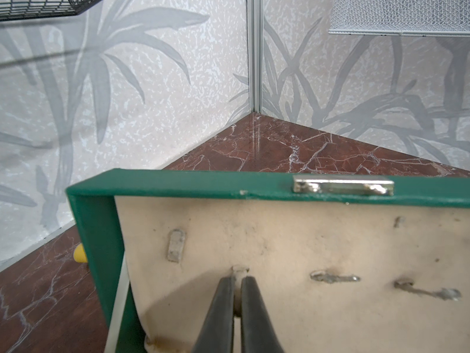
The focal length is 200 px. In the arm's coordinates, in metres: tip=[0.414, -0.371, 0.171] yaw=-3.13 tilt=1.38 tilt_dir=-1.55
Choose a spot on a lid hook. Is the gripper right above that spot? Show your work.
Lid hook: at (240, 270)
Going straight down, the gripper lands: below the image
Offset right in the image ≈ 0.002 m
Offset up in the image ≈ 0.011 m
Image right, in the arm's axes = (cos(yaw), sin(yaw)) = (cos(-3.13), sin(-3.13)) = (-1.000, -0.012)
Image up, in the arm's axes = (-sin(yaw), cos(yaw)) = (0.012, -1.000)
Move = offset right · image right + offset up · image up = 0.002 · (-1.000, -0.012) + 0.011 · (0.012, -1.000) = (-0.002, -0.011) m
New position = tip + move = (0.414, -0.371) + (-0.002, -0.011) = (0.412, -0.382) m
Distance to move = √((-0.002)² + (-0.011)²) = 0.011 m
Lined up (within 0.02 m)? 0.011 < 0.02, so yes
